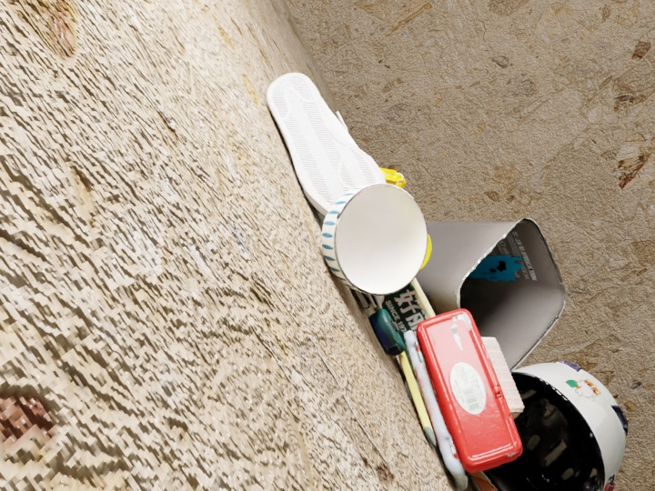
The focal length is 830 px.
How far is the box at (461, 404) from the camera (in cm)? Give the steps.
Opposite edges: (434, 315), (489, 469)
Real size ≈ 20.0 cm
Size in pixels = √((489 − 434)² + (469 − 315)²) = 164 px
Distance = focal length × real size ÷ size in pixels = 830 × 20.0 ÷ 164 = 101.2 cm
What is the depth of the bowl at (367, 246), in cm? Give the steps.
Opposite edges: (376, 184), (376, 295)
Real size ≈ 11.8 cm
Size in pixels = 295 − 184 = 111 px
Distance = focal length × real size ÷ size in pixels = 830 × 11.8 ÷ 111 = 88.2 cm
